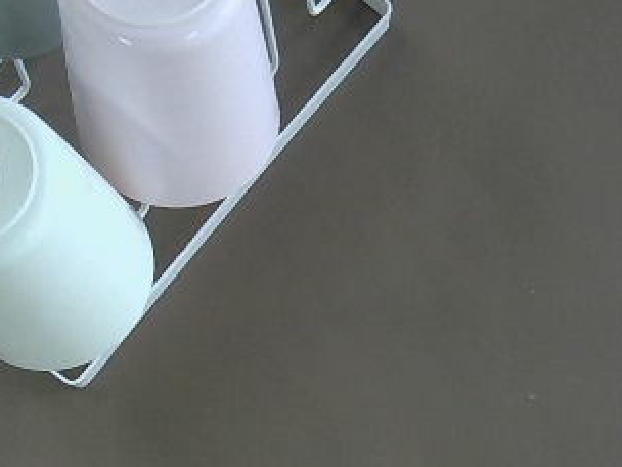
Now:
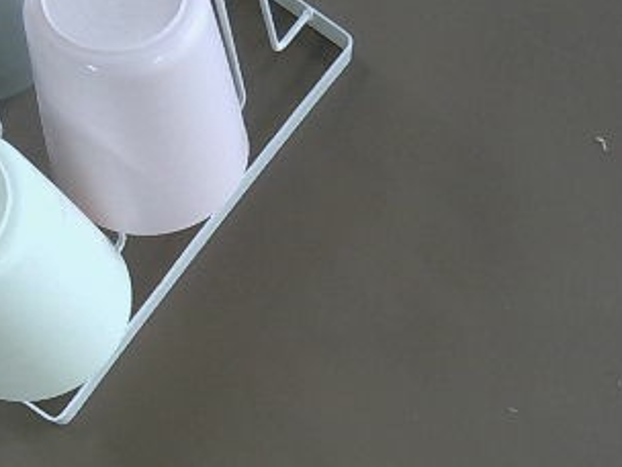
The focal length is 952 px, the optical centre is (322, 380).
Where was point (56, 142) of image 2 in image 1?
[83, 109]
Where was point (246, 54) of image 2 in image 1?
[281, 15]
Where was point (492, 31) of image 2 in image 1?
[536, 5]
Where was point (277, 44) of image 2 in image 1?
[313, 7]
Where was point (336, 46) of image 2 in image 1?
[375, 12]
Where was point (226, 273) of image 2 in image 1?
[250, 243]
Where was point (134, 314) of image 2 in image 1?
[154, 282]
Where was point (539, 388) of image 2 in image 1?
[560, 376]
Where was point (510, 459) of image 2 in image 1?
[526, 447]
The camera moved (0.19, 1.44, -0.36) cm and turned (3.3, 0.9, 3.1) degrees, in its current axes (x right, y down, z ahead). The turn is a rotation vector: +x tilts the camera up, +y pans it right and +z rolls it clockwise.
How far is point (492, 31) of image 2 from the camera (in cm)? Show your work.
In image 1: (536, 5)
Lens distortion: small
With the camera's turn undone = (536, 5) rotated by (-3.3, -0.9, -3.1) degrees = (497, 58)
Parallax in y = 58 − 31 = 27 px
Pixels from centre = 58 − 380 = -322 px
Depth = (focal length × move down − pixels from centre × move ahead) / parallax = (952 × 1.44 − (-322) × (-0.36)) / 27 = (1370.88 − 115.92) / 27 = 1254.96 / 27 = 46.5 cm
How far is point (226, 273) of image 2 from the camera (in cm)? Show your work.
In image 1: (250, 243)
Lens distortion: small
With the camera's turn undone = (250, 243) rotated by (-3.3, -0.9, -3.1) degrees = (230, 303)
Parallax in y = 303 − 273 = 30 px
Pixels from centre = 303 − 380 = -77 px
Depth = (focal length × move down − pixels from centre × move ahead) / parallax = (952 × 1.44 − (-77) × (-0.36)) / 30 = (1370.88 − 27.72) / 30 = 1343.16 / 30 = 44.8 cm
